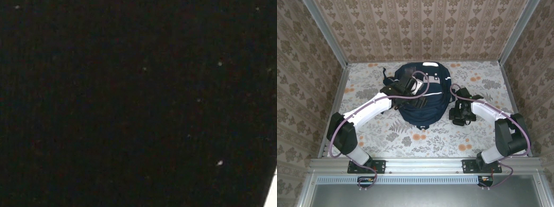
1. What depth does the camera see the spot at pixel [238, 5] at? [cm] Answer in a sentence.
It's about 8.1 centimetres away.
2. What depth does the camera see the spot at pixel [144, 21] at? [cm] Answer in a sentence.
It's about 7.8 centimetres away.
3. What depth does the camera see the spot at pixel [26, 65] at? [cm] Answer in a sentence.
It's about 7.7 centimetres away.
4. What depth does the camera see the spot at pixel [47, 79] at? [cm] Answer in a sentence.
It's about 7.8 centimetres away.
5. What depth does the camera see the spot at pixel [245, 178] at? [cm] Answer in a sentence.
It's about 9.6 centimetres away.
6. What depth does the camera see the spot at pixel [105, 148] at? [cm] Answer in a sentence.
It's about 8.6 centimetres away.
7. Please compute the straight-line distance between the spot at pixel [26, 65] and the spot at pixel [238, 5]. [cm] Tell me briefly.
Best guess: 4.2 centimetres.
